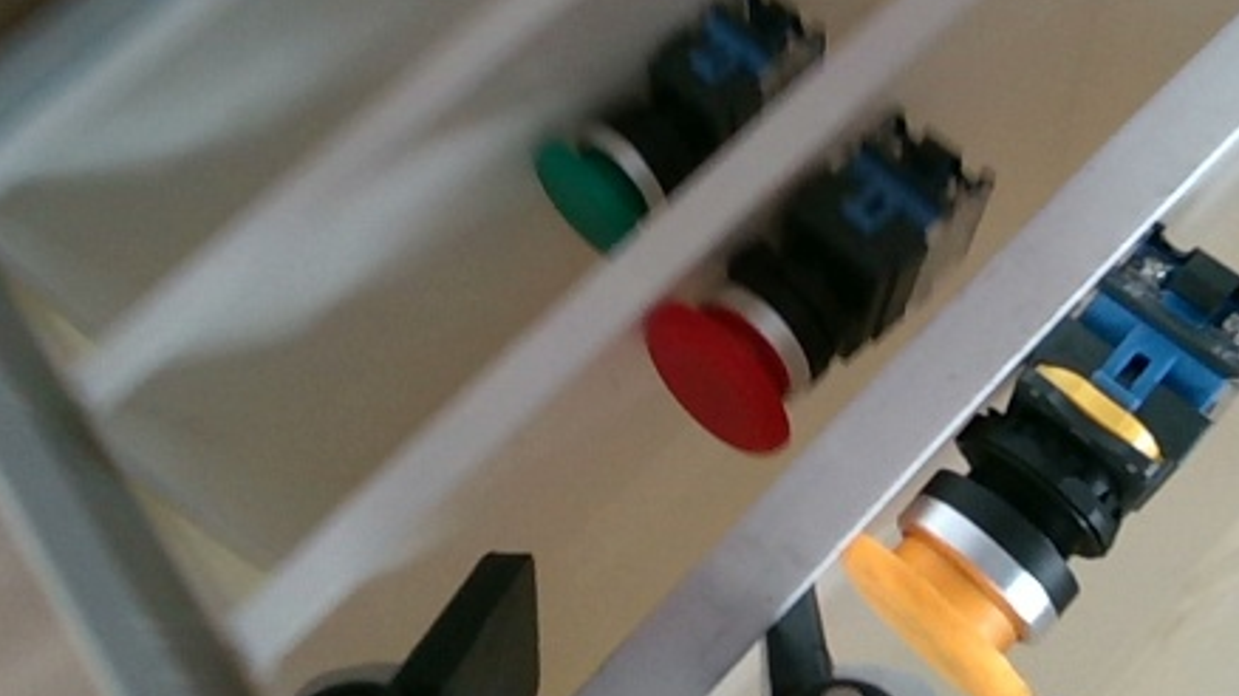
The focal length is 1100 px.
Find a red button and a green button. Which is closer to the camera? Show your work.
Red button: at (714, 369), depth ~ 22.1 cm
Green button: at (589, 188), depth ~ 27.6 cm
Comparison: 22.1 < 27.6
Answer: red button
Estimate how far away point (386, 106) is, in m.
0.239
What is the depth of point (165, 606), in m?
0.199
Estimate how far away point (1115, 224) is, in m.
0.156
